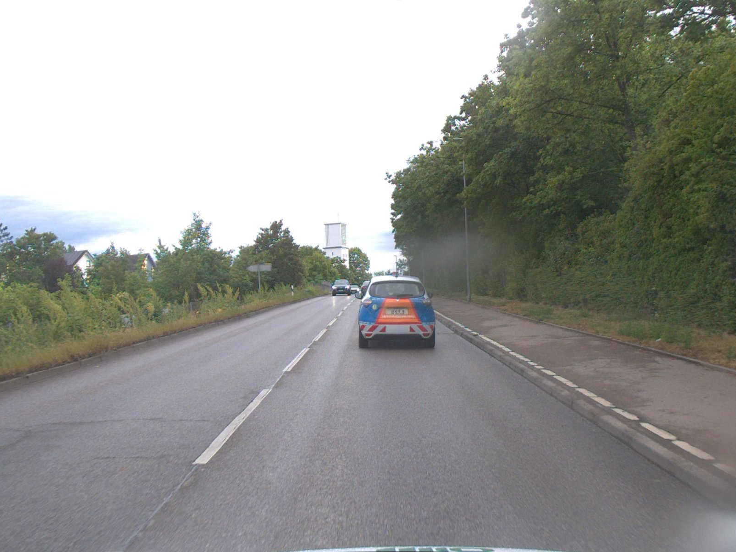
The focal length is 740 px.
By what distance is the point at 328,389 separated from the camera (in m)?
10.1

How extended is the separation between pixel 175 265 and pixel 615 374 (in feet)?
153

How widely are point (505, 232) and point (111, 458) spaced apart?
3760cm

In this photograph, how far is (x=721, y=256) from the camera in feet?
46.7

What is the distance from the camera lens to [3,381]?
10.9 metres

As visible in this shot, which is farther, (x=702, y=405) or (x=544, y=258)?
(x=544, y=258)

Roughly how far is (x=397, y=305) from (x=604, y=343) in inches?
166

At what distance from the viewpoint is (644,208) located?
17872mm

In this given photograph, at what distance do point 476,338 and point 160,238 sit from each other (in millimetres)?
38927

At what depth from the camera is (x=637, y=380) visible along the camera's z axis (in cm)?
965

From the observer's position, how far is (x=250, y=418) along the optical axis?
8220 mm

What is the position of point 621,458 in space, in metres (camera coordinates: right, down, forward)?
(2.17, 1.49, 6.29)

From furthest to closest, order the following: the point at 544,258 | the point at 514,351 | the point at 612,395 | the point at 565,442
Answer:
the point at 544,258
the point at 514,351
the point at 612,395
the point at 565,442

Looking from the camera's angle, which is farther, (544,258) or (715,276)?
(544,258)

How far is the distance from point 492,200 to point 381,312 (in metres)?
21.6

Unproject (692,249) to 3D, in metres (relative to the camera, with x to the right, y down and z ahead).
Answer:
(6.75, -0.53, 15.21)

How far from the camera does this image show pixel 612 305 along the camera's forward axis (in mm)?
20873

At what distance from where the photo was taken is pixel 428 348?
51.9 ft

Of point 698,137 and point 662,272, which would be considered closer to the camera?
point 698,137

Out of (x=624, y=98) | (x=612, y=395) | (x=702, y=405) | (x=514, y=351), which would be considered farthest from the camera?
(x=624, y=98)

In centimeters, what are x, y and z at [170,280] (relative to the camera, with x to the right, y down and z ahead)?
(-1387, 33, 5277)

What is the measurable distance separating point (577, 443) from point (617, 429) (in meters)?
0.62

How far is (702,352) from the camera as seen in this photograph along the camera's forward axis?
11496 millimetres
